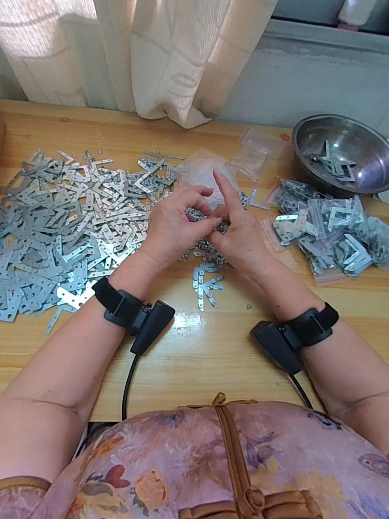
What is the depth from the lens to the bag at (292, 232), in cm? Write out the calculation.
Opposite edges: (265, 233), (309, 215)
Actual size parallel to the image plane ≈ 8.6 cm
Size in pixels = √((309 − 265)² + (233 − 215)²) = 48 px
Focal length ≈ 220 px
Depth = focal length × actual size / size in pixels = 220 × 8.6 / 48 = 39.4 cm
